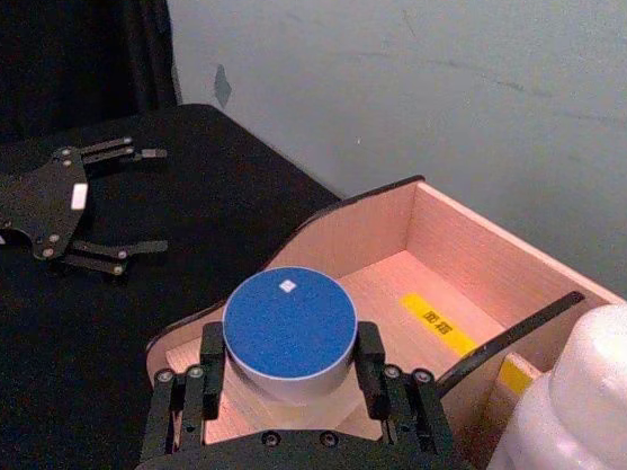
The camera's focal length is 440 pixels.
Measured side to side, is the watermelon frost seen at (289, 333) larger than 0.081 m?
no
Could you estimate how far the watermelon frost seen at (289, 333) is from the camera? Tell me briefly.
The watermelon frost seen at (289, 333) appears at a camera distance of 15.0 cm.
